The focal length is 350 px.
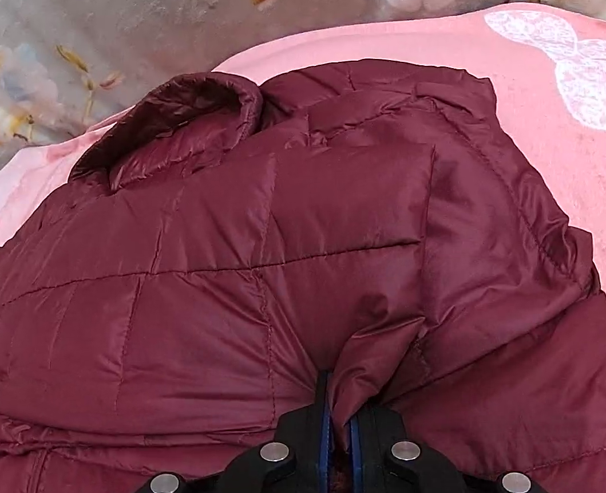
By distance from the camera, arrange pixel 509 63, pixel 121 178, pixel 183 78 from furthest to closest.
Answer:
pixel 121 178 → pixel 183 78 → pixel 509 63

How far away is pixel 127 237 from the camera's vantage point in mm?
174

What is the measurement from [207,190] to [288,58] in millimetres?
253

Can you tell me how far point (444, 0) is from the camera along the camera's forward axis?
344 millimetres

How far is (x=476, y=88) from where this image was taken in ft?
0.574

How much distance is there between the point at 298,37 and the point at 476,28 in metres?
0.214

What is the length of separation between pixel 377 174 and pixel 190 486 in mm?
112

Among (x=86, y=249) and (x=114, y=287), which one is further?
(x=86, y=249)

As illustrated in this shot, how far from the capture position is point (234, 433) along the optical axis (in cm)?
10.7

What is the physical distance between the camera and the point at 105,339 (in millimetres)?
141

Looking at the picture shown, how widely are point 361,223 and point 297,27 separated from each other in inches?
15.60

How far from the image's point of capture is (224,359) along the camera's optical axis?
119mm

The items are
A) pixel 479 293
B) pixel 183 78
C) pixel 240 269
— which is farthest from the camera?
pixel 183 78

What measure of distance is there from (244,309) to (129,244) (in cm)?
8.6

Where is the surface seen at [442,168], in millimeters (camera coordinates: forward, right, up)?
(124, 51, 31)

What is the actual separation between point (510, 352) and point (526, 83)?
23.4 cm

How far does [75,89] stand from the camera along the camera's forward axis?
16.92 inches

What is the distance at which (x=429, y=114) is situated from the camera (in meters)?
0.150

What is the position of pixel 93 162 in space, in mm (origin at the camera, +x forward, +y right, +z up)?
(338, -233, 99)

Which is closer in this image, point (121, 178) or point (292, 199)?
point (292, 199)

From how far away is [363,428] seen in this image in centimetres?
8.1

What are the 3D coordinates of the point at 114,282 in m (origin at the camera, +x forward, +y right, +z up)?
(0.158, -0.094, -0.015)
